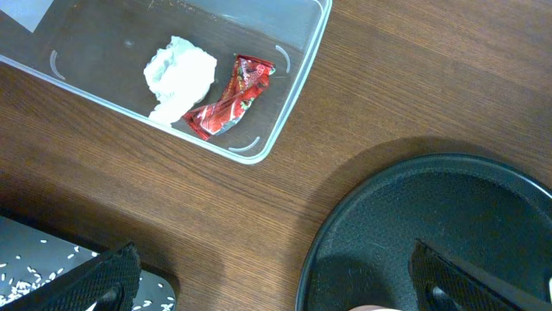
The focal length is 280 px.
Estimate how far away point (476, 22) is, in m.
0.38
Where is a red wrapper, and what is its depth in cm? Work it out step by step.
Location: (211, 119)
Endpoints: (197, 133), (263, 60)
Apparent size = √((263 - 197)² + (133 - 60)²) = 98 px
Physical size ≈ 11.1 cm
Depth = focal length × physical size / apparent size = 280 × 11.1 / 98 = 31.7 cm
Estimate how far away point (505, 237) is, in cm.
32.2
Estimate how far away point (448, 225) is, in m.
0.32
